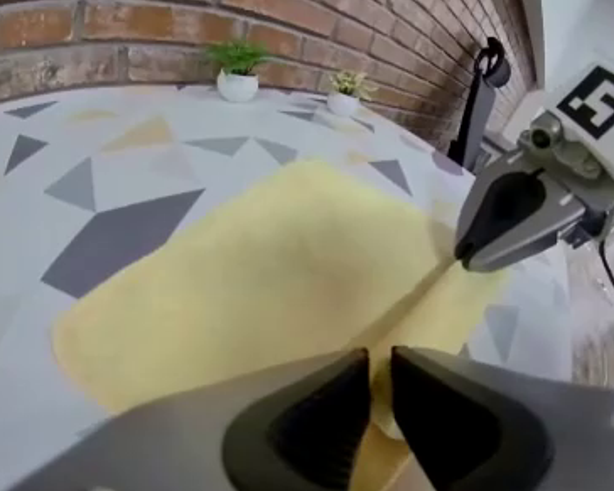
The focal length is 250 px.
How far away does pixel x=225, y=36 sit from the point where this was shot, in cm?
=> About 33.2 cm.
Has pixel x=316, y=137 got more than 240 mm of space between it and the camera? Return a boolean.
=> True
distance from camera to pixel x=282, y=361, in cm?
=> About 12.8 cm.
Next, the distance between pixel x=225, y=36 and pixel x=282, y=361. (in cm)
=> About 45.2 cm.
